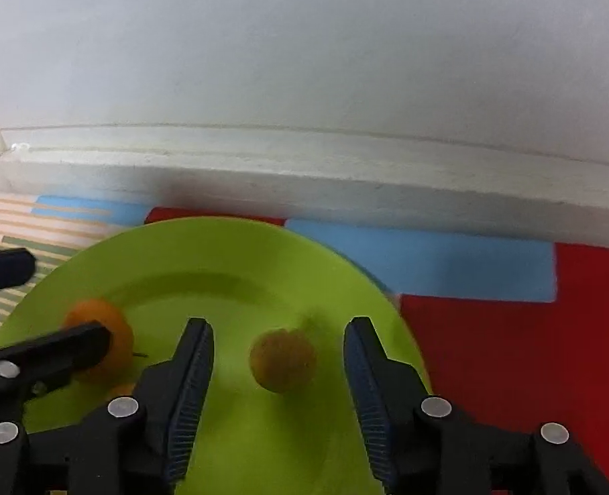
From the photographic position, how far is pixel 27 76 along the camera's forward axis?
207mm

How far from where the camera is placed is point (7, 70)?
20.4cm

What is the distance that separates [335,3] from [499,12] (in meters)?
0.07

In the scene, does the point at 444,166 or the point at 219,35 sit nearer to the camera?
the point at 219,35

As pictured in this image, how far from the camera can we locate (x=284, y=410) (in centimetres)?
17.1

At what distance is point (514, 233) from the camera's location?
0.713 ft

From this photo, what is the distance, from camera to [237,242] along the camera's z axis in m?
0.22

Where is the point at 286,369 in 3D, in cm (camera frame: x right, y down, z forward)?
(-0.7, 5.0, 16.3)

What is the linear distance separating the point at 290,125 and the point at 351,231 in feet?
0.22

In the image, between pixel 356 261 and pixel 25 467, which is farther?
pixel 356 261

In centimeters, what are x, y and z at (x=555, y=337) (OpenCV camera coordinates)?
(13.1, 4.9, 18.3)

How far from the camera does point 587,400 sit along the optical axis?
161mm

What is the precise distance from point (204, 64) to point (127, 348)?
14.4cm

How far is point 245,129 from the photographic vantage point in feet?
0.73

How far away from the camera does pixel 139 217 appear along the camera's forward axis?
9.60 inches

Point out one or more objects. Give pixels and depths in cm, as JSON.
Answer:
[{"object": "small yellowish fruit", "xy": [282, 360], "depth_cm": 16.4}]

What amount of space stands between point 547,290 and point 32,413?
27.5 centimetres

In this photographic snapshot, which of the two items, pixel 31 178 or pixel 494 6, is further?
pixel 31 178
